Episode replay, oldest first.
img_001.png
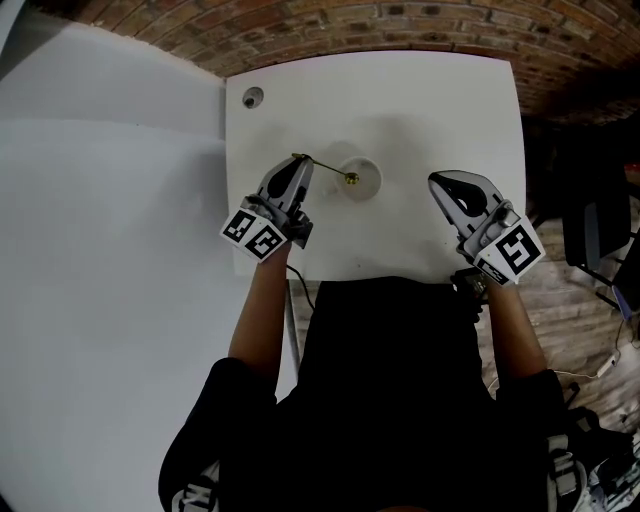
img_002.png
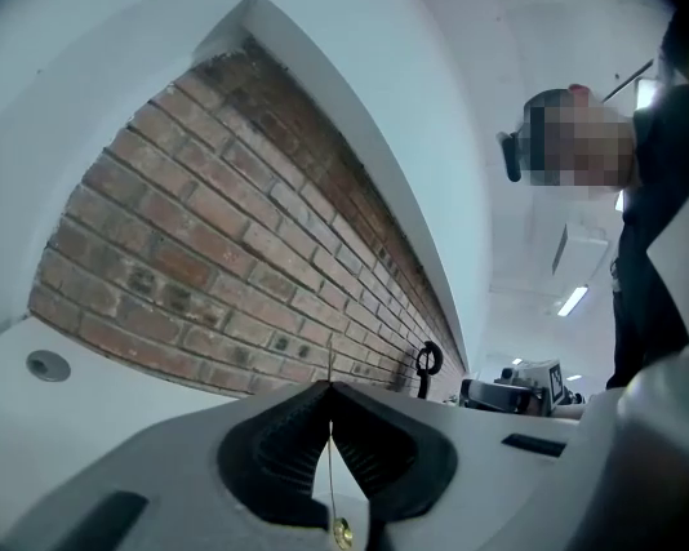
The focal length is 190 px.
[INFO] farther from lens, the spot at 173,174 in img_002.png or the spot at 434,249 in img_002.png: The spot at 434,249 in img_002.png
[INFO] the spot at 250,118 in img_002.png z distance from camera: 31.9 centimetres
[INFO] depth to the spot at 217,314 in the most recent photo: 32.5 centimetres
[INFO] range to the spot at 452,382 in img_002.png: 258.0 centimetres
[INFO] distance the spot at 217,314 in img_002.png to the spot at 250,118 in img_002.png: 41.1 centimetres
